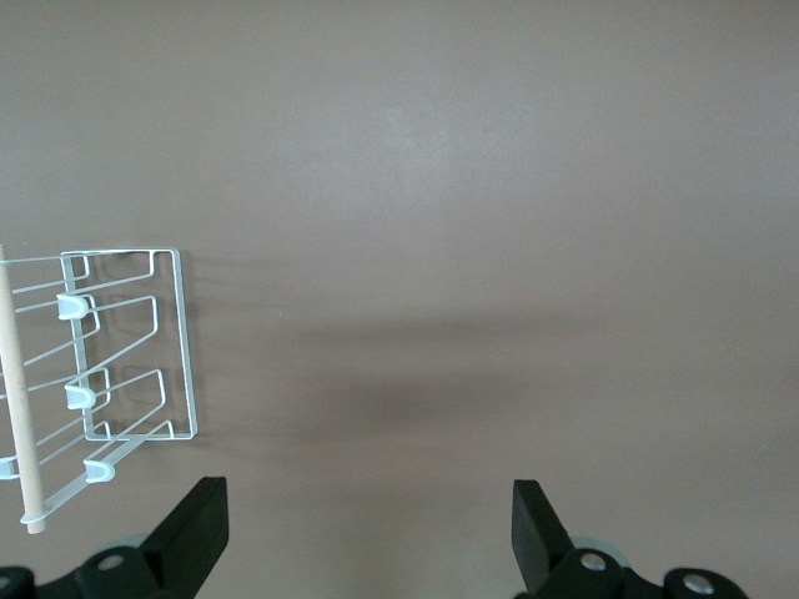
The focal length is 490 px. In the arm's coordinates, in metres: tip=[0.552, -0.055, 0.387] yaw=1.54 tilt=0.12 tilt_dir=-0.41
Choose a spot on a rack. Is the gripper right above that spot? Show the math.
Rack: at (73, 392)
Spot straight below the gripper: (409, 291)
Gap right in the image ≈ -0.286 m
Gap up in the image ≈ -0.058 m
Image right, in the arm's axes = (cos(yaw), sin(yaw)) = (cos(1.54), sin(1.54)) = (0.031, 1.000)
Image up, in the arm's axes = (-sin(yaw), cos(yaw)) = (-1.000, 0.031)
Move = gap right × image right + gap up × image up = -0.286 × (0.031, 1.000) + (-0.058) × (-1.000, 0.031) = (0.049, -0.288) m
New position = tip + move = (0.552, -0.055) + (0.049, -0.288) = (0.601, -0.343) m
Distance to move = √(0.049² + (-0.288)²) = 0.292 m
Lined up (within 0.02 m)? 0.292 ≥ 0.02, so no
